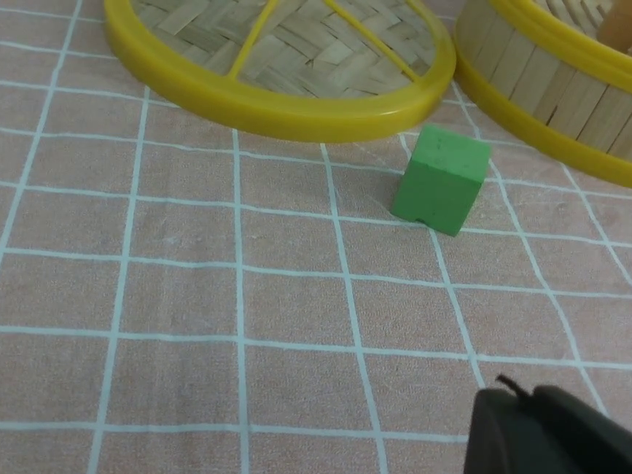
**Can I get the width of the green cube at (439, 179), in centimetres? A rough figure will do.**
Just about 3 centimetres.

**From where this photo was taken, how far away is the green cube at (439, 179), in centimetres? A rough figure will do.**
I'd say 30 centimetres.

